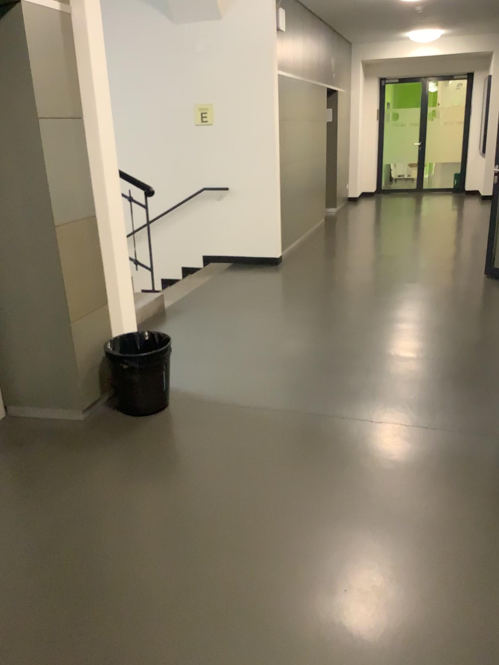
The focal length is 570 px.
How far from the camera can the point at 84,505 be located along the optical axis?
246cm

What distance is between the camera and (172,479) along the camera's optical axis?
104 inches

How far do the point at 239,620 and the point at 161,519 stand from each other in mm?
625

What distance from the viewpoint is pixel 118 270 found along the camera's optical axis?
3.35 metres

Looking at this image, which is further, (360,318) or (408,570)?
(360,318)

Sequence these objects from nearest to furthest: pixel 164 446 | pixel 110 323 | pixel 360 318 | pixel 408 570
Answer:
pixel 408 570
pixel 164 446
pixel 110 323
pixel 360 318

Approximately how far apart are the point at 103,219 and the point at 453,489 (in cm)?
226

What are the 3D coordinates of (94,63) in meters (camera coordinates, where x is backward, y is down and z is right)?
(-2.97, -1.39, -0.80)

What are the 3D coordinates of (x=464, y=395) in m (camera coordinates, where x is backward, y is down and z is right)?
(-3.32, 0.37, 1.24)

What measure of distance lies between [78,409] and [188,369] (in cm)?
86

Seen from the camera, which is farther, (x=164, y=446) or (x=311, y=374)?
(x=311, y=374)

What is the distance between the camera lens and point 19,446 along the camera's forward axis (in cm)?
298

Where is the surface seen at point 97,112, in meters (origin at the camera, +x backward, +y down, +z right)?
(-3.04, -1.17, -0.81)

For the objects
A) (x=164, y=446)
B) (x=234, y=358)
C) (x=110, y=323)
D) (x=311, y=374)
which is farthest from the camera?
(x=234, y=358)

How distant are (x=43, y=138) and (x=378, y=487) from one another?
2.22m

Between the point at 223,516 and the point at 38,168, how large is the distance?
1.82 metres

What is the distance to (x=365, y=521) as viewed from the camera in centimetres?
229

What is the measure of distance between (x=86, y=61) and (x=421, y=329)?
9.60ft

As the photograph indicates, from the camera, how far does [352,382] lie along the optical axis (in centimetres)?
356

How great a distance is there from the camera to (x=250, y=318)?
4.80 m

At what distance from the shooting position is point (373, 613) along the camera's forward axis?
186 centimetres

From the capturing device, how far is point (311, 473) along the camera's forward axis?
2642mm

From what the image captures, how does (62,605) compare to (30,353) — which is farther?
(30,353)
